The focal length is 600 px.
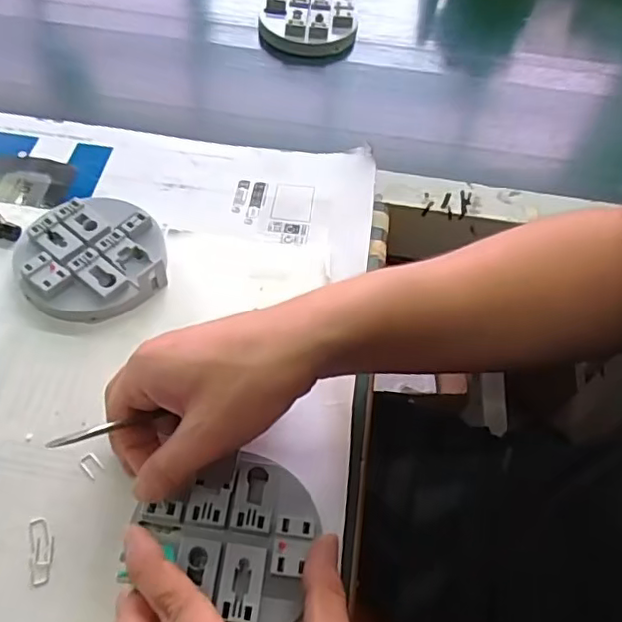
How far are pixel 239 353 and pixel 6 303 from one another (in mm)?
215

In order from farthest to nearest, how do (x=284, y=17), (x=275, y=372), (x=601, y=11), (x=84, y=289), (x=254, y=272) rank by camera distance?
(x=601, y=11), (x=284, y=17), (x=254, y=272), (x=84, y=289), (x=275, y=372)

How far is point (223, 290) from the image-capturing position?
16.88 inches

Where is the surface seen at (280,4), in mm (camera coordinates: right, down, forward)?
(-33, -318, 636)

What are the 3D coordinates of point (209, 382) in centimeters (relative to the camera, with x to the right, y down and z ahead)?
(-4.8, 3.4, 27.5)

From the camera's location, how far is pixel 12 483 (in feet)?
1.080

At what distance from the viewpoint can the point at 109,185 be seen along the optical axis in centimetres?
47.0

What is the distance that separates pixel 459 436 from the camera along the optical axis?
1.960ft

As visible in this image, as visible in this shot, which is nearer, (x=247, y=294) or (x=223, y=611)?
(x=223, y=611)

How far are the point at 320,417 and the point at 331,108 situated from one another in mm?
1462

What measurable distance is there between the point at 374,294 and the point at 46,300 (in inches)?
8.78

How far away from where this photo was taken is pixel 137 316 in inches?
15.99

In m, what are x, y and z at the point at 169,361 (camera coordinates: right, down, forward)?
(-0.068, 0.024, 0.281)

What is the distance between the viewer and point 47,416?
1.168 feet

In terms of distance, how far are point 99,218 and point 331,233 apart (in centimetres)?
17.1

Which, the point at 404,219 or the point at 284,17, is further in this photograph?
the point at 284,17

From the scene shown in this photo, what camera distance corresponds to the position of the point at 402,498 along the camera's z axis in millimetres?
520

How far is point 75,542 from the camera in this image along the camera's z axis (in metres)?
0.315

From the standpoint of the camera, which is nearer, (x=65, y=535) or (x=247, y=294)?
(x=65, y=535)

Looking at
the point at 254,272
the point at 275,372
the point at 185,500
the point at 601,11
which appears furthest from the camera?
the point at 601,11

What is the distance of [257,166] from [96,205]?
137 mm

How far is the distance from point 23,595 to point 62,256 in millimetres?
216

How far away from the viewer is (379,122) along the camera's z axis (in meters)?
1.667
